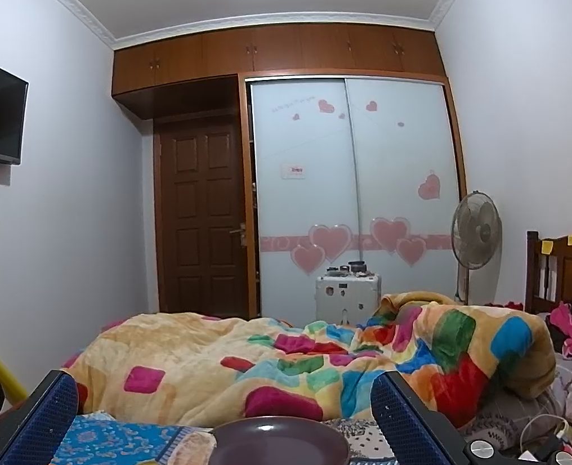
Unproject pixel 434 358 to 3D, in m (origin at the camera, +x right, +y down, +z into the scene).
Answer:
(0.390, 0.301, 0.790)

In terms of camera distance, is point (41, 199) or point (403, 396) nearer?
point (403, 396)

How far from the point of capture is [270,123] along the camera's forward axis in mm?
2363

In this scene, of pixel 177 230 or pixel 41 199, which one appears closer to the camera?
pixel 41 199

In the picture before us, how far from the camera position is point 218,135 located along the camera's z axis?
2953 millimetres

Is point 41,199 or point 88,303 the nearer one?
point 41,199

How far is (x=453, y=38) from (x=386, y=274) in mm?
1802

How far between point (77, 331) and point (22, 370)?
55.4cm

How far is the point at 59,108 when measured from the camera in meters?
1.682

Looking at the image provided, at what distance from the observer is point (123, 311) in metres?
2.406

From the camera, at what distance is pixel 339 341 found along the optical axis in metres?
1.171

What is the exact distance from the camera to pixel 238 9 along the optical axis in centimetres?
220.6

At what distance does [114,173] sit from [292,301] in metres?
1.631

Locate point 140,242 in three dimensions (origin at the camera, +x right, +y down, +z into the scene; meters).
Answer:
(-1.245, 0.072, 2.818)

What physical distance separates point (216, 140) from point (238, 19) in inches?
43.17

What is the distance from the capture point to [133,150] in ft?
9.041

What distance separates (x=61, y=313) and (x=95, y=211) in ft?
2.533

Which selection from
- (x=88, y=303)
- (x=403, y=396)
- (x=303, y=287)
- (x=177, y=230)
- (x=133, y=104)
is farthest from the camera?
(x=177, y=230)

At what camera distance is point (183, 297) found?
2909 millimetres

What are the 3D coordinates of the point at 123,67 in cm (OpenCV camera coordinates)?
(-122.1, -137.6, 235.0)

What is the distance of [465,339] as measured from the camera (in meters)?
0.709

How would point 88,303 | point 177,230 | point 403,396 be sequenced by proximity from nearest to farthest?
point 403,396 < point 88,303 < point 177,230

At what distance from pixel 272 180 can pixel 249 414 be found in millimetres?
1886
